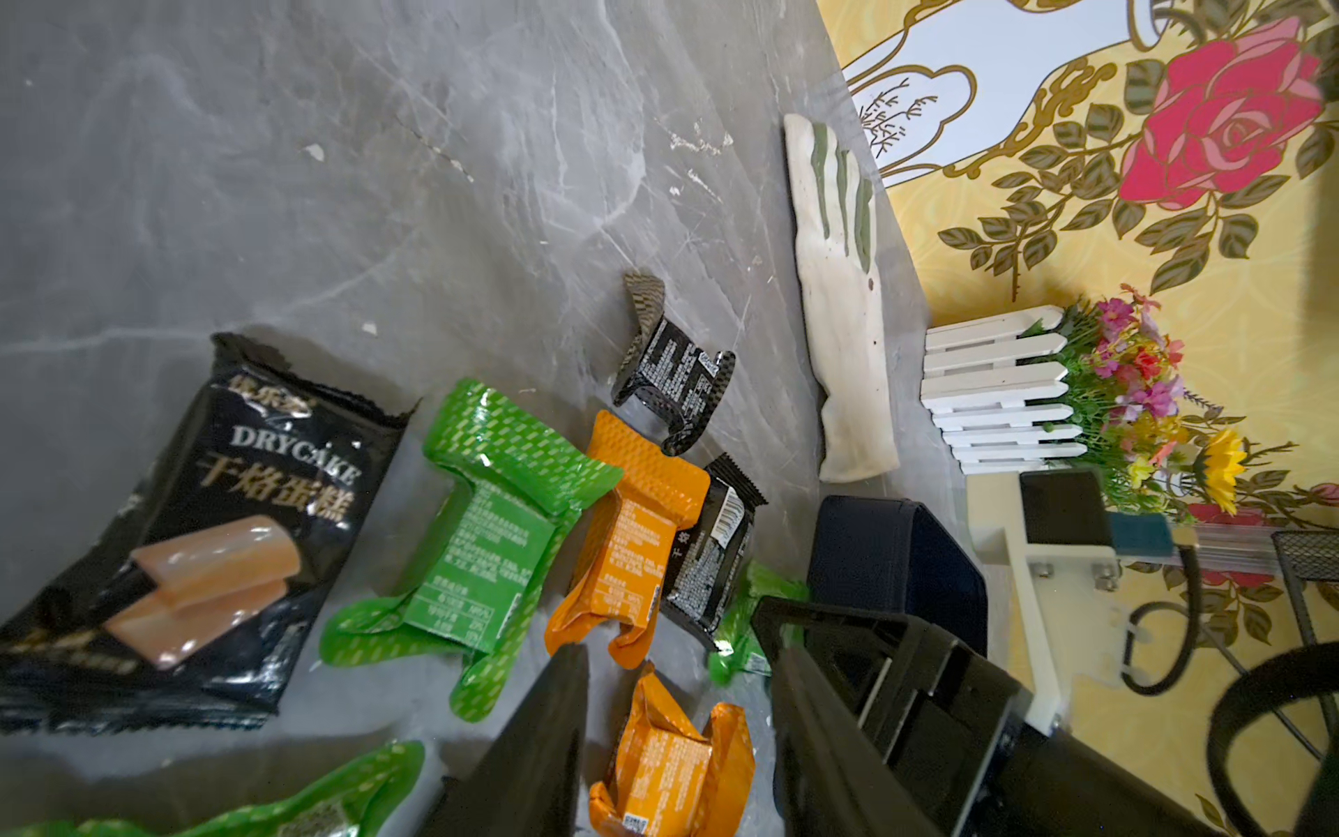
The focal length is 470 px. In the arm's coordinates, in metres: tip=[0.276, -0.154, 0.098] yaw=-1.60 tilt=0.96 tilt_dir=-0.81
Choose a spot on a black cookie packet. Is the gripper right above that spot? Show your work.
Black cookie packet: at (708, 547)
Spot straight below the gripper: (501, 602)
Error right in the picture ≈ 0.100 m
Error up in the picture ≈ 0.007 m
Picture right, in the arm's axes = (cos(yaw), sin(yaw)) = (cos(-1.60), sin(-1.60)) = (-0.029, -1.000)
Picture up, in the arm's axes = (-sin(yaw), cos(yaw)) = (1.000, -0.029)
Move = error right * picture right + error up * picture up = 0.100 * (-0.029, -1.000) + 0.007 * (1.000, -0.029) = (0.004, -0.100) m
Target = tip + move = (0.276, -0.154) + (0.004, -0.100) = (0.280, -0.254) m
Length of the move = sqrt(0.004^2 + (-0.100)^2) = 0.100 m
Lined up (within 0.02 m)? 0.100 >= 0.02, so no
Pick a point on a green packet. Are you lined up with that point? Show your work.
Green packet: at (462, 605)
Spot straight below the gripper: (501, 602)
Error right in the picture ≈ -0.012 m
Error up in the picture ≈ 0.001 m
Picture right, in the arm's axes = (cos(yaw), sin(yaw)) = (cos(-1.60), sin(-1.60)) = (-0.029, -1.000)
Picture up, in the arm's axes = (-sin(yaw), cos(yaw)) = (1.000, -0.029)
Move = error right * picture right + error up * picture up = -0.012 * (-0.029, -1.000) + 0.001 * (1.000, -0.029) = (0.001, 0.012) m
Target = tip + move = (0.276, -0.154) + (0.001, 0.012) = (0.277, -0.142) m
Length of the move = sqrt(0.001^2 + 0.012^2) = 0.012 m
Lined up (within 0.02 m)? 0.012 < 0.02, so yes
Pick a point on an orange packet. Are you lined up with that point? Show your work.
Orange packet: at (653, 503)
Spot straight below the gripper: (501, 602)
Error right in the picture ≈ 0.070 m
Error up in the picture ≈ 0.026 m
Picture right, in the arm's axes = (cos(yaw), sin(yaw)) = (cos(-1.60), sin(-1.60)) = (-0.029, -1.000)
Picture up, in the arm's axes = (-sin(yaw), cos(yaw)) = (1.000, -0.029)
Move = error right * picture right + error up * picture up = 0.070 * (-0.029, -1.000) + 0.026 * (1.000, -0.029) = (0.024, -0.071) m
Target = tip + move = (0.276, -0.154) + (0.024, -0.071) = (0.300, -0.225) m
Length of the move = sqrt(0.024^2 + (-0.071)^2) = 0.075 m
Lined up (within 0.02 m)? 0.075 >= 0.02, so no
